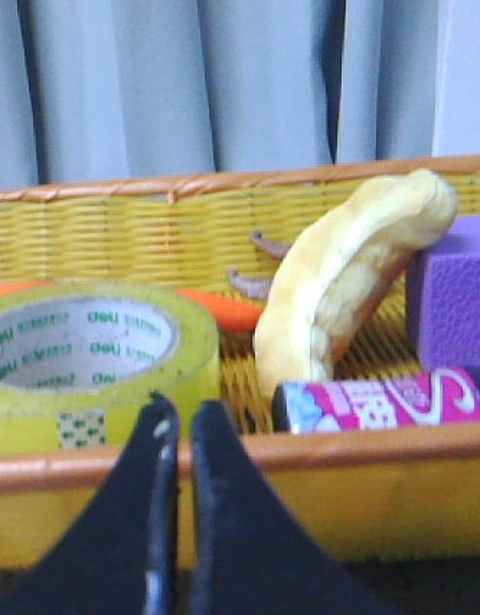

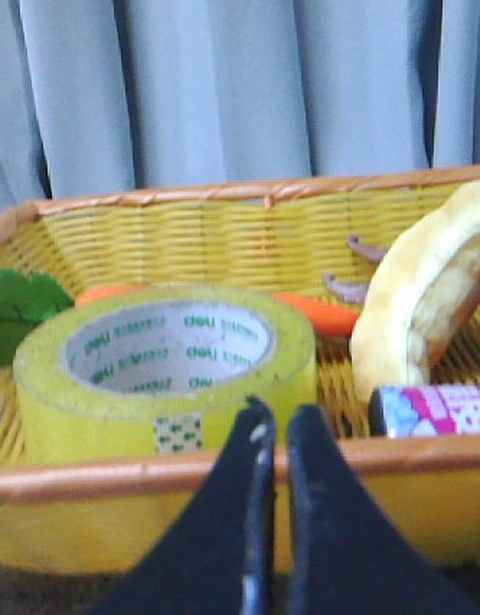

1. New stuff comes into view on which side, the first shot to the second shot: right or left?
left
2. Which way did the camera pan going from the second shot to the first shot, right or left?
right
